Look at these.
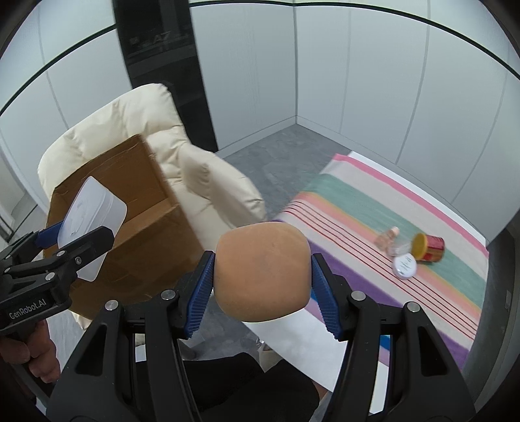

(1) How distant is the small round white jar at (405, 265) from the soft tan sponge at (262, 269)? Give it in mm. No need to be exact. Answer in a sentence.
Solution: They're about 344mm apart.
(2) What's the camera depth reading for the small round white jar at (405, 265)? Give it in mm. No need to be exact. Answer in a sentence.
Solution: It's 296mm away.
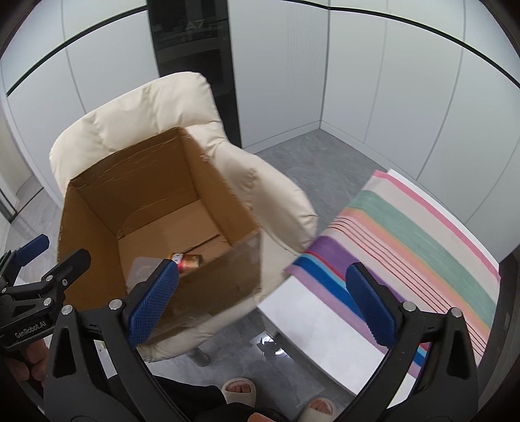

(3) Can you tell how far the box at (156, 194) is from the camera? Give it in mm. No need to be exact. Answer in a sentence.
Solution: The depth is 432mm.
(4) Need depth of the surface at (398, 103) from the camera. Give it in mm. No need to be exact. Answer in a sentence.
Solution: The surface at (398, 103) sits about 866mm away.
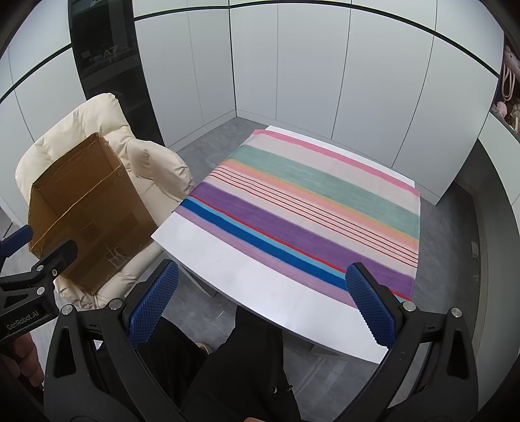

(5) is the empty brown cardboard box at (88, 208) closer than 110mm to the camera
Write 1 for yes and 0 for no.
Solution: 0
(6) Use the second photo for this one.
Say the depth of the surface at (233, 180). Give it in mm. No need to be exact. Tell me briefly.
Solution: Around 478mm.
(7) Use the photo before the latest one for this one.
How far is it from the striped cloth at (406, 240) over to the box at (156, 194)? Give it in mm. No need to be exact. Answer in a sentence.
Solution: It comes to 591mm.
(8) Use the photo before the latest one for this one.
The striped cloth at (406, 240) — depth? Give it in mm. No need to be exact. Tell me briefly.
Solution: Depth: 360mm.
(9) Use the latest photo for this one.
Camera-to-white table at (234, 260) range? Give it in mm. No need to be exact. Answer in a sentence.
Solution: The camera is 369mm from the white table at (234, 260).
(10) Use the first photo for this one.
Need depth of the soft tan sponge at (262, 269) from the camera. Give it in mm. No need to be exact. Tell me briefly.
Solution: Close to 106mm.
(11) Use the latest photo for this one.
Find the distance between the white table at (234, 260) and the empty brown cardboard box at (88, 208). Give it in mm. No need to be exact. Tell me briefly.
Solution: Estimated: 299mm.
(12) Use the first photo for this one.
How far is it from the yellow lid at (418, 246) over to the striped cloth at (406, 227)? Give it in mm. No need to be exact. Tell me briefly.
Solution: About 78mm, straight-line.
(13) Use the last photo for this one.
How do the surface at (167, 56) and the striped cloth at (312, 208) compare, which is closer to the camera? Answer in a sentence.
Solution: The striped cloth at (312, 208) is nearer.
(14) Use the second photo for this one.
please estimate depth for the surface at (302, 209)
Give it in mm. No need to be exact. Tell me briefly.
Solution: About 365mm.
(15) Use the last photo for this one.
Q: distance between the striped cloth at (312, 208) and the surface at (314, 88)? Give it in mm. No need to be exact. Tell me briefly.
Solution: Approximately 1039mm.
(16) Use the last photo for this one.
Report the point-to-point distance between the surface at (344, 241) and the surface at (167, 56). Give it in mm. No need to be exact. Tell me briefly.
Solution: About 1340mm, straight-line.
